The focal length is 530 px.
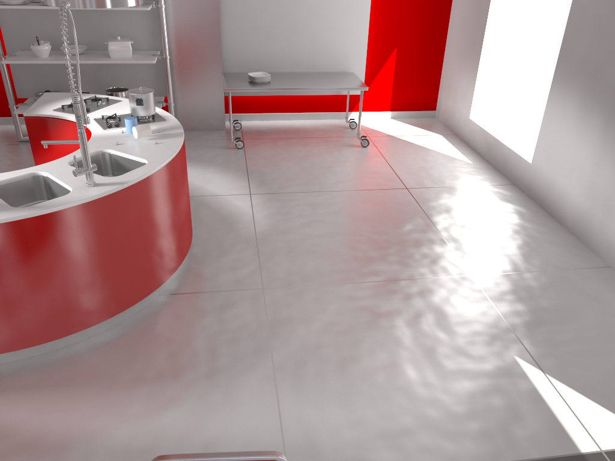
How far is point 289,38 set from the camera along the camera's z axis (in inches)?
241

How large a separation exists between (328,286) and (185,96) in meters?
3.55

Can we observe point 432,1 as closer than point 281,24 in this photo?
No

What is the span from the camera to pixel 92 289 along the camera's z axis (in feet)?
9.79

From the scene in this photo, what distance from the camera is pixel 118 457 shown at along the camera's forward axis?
7.98ft

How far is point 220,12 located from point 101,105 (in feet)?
7.39

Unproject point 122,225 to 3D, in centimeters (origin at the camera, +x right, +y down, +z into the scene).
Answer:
(-104, -3, 300)

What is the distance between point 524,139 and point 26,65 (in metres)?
5.43

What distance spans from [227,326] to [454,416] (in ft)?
4.61

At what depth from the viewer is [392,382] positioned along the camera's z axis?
289 cm

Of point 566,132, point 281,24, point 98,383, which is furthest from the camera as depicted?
point 281,24

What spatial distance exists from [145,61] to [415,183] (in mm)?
3012

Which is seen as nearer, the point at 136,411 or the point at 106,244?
the point at 136,411

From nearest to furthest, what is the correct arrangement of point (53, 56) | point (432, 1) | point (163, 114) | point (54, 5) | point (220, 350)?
1. point (220, 350)
2. point (54, 5)
3. point (163, 114)
4. point (53, 56)
5. point (432, 1)

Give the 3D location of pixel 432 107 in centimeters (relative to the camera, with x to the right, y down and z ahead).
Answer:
(166, -164, 711)

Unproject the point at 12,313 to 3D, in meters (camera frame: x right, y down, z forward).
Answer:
(-1.54, 0.43, 2.78)

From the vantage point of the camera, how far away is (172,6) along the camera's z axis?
18.7ft

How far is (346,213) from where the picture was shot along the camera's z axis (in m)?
4.62

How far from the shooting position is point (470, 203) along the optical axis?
192 inches

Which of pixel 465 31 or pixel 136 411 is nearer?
pixel 136 411

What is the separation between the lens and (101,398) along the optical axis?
2.73m

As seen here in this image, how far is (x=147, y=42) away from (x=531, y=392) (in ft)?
17.0

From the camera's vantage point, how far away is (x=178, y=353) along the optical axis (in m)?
3.04
